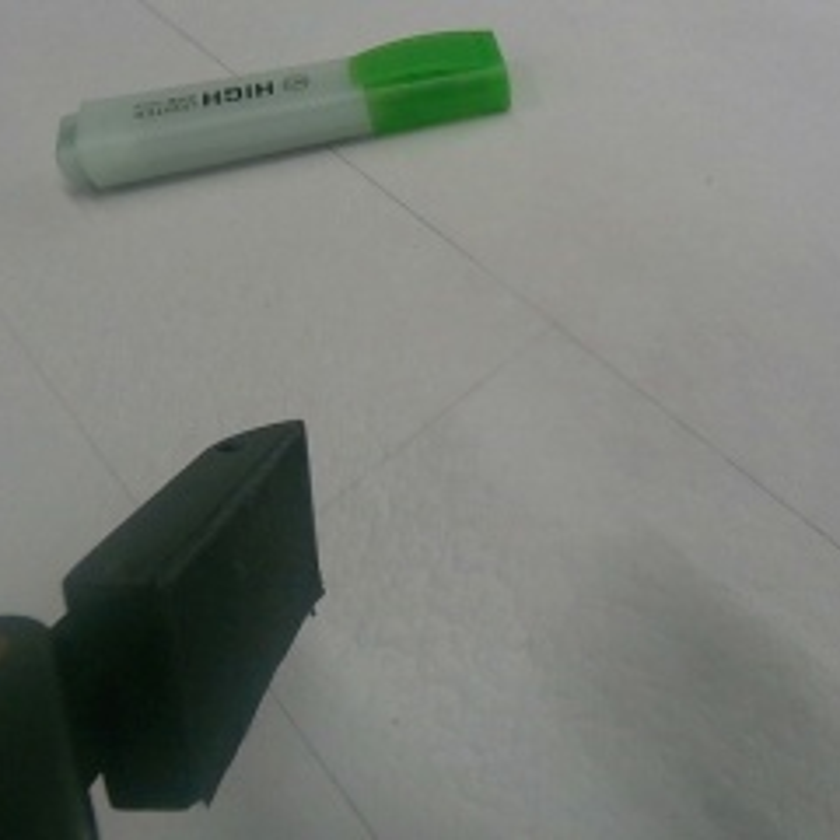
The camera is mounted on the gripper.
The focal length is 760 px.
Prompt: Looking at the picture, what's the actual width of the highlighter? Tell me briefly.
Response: About 23 mm across.

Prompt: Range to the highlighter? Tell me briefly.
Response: Its depth is about 201 mm.

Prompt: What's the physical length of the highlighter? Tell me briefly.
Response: Estimated 120 mm.

